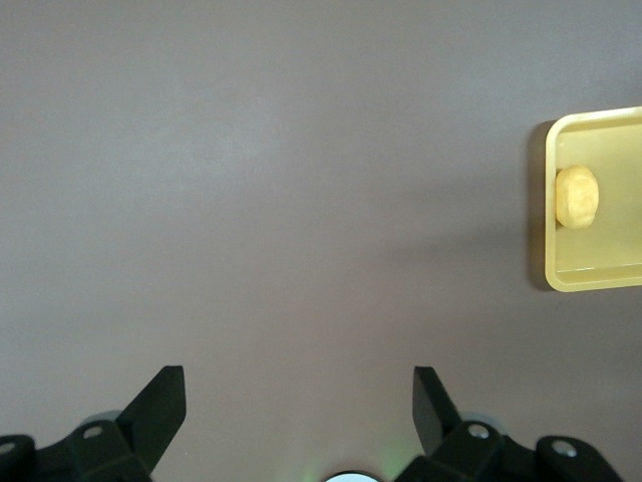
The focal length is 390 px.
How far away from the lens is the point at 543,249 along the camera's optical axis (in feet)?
1.990

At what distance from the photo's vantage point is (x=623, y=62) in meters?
0.549

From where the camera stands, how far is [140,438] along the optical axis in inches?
4.60

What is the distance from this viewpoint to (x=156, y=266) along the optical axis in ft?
2.091

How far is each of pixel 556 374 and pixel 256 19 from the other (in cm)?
73.3

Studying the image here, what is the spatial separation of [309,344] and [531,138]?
0.473 m

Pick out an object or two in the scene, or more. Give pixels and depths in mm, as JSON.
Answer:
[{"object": "potato", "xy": [576, 196], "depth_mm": 546}, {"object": "tray", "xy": [592, 276], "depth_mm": 603}]

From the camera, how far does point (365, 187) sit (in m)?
0.598

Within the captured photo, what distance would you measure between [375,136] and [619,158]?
36.7 centimetres

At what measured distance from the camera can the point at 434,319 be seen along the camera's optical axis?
63.6cm

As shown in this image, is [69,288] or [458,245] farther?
[69,288]

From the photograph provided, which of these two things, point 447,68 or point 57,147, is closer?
point 447,68

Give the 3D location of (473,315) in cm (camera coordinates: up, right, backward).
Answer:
(-11.5, 24.4, -63.1)

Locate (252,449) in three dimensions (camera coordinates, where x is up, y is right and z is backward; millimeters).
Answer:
(-369, -130, -699)

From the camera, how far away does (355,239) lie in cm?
61.5

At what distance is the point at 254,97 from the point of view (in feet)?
1.898

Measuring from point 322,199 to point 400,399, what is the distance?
1.203ft

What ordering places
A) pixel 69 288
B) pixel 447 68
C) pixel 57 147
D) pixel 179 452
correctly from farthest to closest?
1. pixel 179 452
2. pixel 69 288
3. pixel 57 147
4. pixel 447 68
